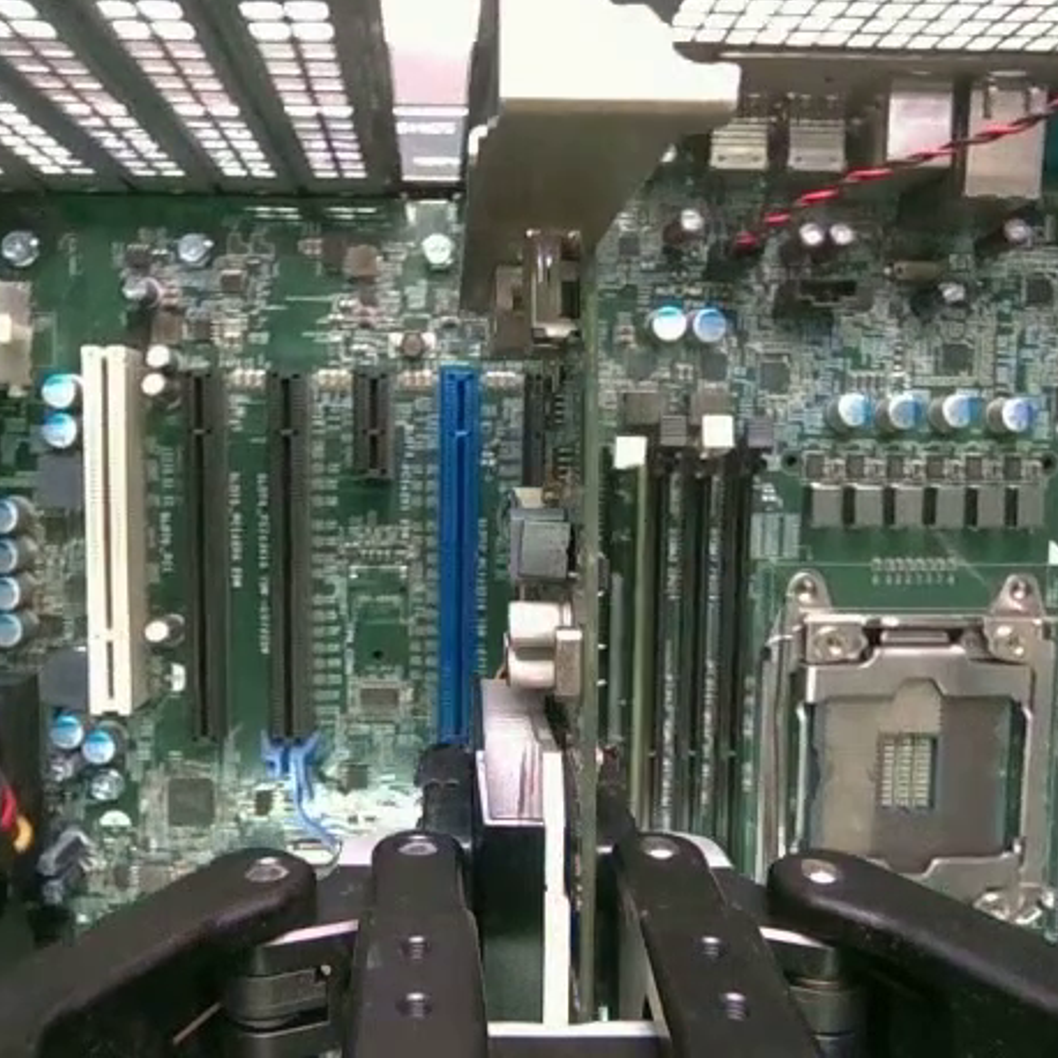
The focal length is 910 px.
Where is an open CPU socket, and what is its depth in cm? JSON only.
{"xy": [909, 758], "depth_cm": 23.0}
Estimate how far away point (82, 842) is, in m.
0.226
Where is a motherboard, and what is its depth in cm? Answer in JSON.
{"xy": [352, 641], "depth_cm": 22.6}
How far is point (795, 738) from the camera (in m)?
0.228
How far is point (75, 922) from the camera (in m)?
0.228
